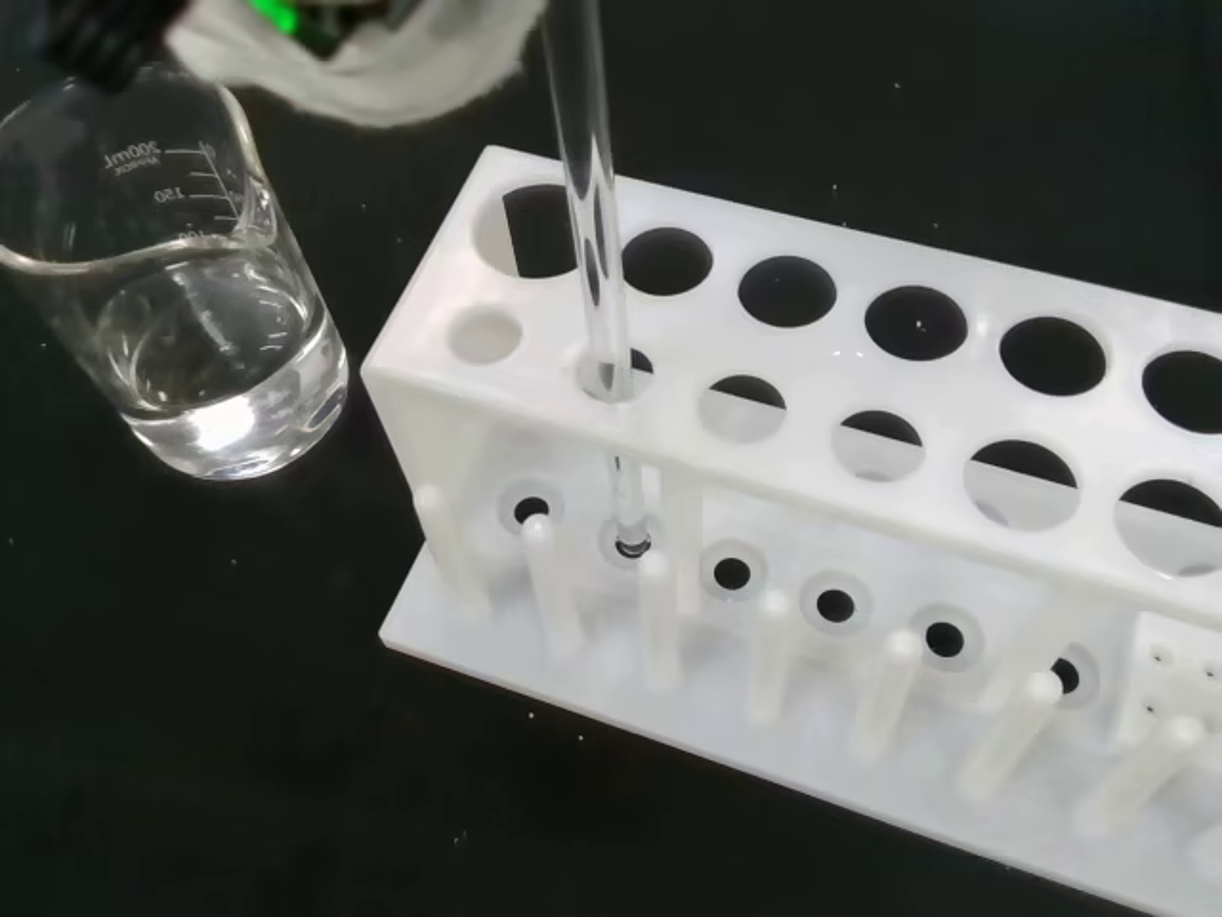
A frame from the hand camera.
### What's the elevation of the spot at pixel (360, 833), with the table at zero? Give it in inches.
0.0 inches

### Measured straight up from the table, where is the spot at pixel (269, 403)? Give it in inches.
1.1 inches

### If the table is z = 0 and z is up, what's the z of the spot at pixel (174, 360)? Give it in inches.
2.2 inches

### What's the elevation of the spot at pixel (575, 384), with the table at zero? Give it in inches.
3.5 inches

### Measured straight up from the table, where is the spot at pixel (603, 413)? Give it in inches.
3.5 inches

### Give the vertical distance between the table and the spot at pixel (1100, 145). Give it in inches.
0.0 inches

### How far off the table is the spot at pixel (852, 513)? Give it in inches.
3.5 inches

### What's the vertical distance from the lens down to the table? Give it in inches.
11.5 inches

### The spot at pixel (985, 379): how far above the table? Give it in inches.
3.5 inches

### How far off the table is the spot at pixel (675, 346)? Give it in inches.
3.5 inches

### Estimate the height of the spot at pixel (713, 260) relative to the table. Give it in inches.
3.5 inches

